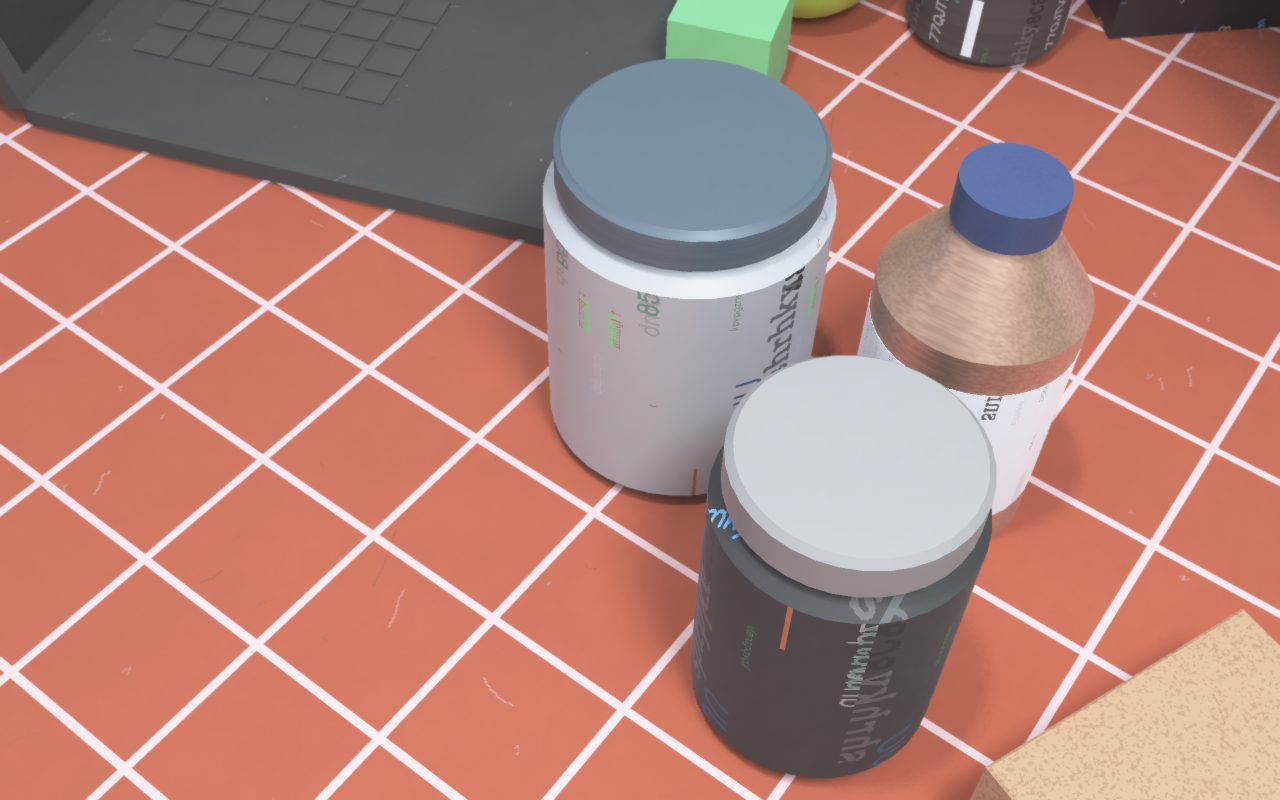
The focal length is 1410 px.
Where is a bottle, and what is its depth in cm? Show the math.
Location: (990, 303)
Edge pixels: (872, 286), (1073, 366)
Size in pixels = sqrt((1073 - 872)^2 + (366 - 286)^2) = 216 px
True size ≈ 5.9 cm
Distance = focal length * true size / size in pixels = 1410 * 5.9 / 216 = 38.5 cm
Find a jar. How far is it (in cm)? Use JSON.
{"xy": [679, 261], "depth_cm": 37.4}
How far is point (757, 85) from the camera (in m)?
0.41
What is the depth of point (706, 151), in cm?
38.9
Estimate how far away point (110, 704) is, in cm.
40.4
